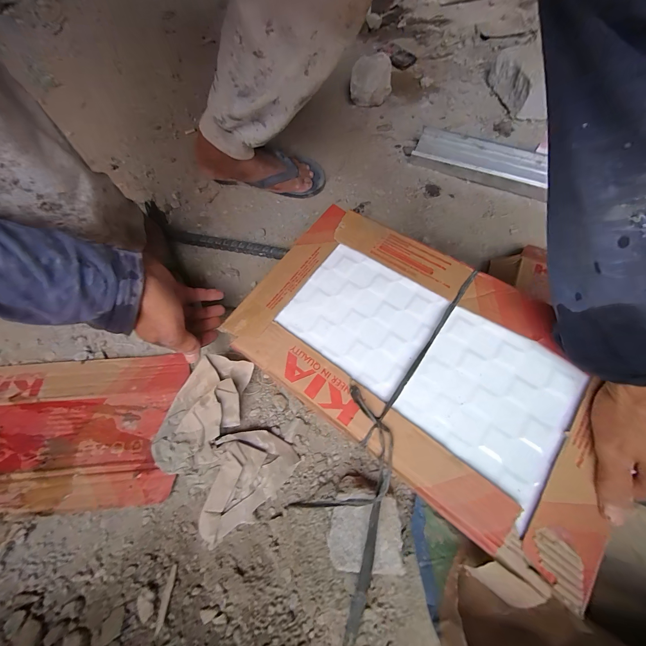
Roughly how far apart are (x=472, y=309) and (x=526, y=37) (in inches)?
47.45

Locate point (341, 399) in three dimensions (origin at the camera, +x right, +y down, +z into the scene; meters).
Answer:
(0.022, 0.087, 0.340)

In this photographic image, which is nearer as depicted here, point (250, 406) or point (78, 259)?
point (78, 259)

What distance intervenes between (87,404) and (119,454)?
9.1 centimetres

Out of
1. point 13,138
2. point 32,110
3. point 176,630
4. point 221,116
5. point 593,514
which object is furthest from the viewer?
point 221,116

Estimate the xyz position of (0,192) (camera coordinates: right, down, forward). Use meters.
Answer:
(-0.265, -0.107, 0.245)

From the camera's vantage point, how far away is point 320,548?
14.39 inches

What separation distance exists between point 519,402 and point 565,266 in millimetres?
149

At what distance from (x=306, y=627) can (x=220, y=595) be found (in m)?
0.10

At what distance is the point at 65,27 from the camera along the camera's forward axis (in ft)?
3.54

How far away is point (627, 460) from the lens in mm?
268

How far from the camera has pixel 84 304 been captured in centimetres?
27.2

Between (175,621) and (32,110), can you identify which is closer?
(32,110)

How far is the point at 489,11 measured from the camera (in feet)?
3.48

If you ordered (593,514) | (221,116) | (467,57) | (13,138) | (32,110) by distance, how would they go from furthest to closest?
(467,57) > (221,116) > (593,514) > (32,110) > (13,138)

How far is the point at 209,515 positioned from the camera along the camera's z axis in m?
0.35

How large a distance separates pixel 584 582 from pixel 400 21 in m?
1.47

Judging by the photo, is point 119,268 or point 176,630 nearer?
point 119,268

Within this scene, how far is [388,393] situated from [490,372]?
4.63 inches

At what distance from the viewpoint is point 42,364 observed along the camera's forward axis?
0.46 metres

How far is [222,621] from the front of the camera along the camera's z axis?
329mm

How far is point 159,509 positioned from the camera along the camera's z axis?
1.252 ft

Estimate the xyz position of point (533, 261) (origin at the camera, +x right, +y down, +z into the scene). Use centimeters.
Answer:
(34.2, -10.0, 48.2)
